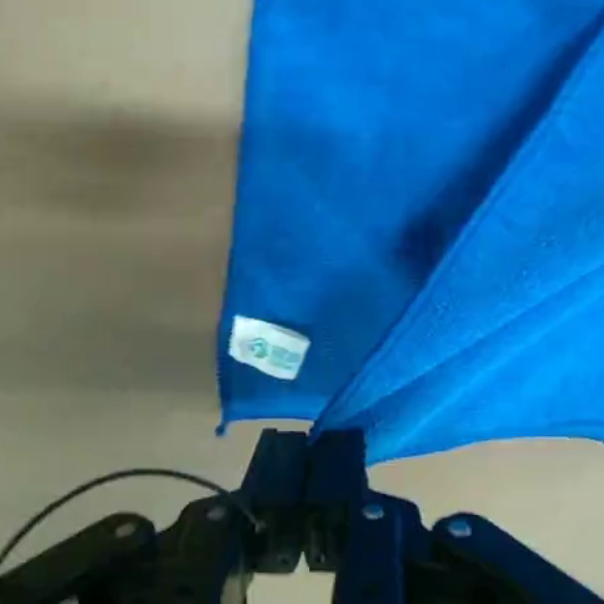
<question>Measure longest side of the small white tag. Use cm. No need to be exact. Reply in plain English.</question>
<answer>End to end, the small white tag spans about 3 cm.</answer>
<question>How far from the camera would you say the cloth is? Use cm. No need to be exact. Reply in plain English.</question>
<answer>The distance from the camera to the cloth is 20 cm.</answer>
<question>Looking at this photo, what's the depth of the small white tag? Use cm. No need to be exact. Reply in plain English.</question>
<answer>Judging by eye, the small white tag is 23 cm from the camera.</answer>
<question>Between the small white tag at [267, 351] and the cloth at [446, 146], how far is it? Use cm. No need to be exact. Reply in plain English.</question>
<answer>The cloth and the small white tag are 12 cm apart.</answer>
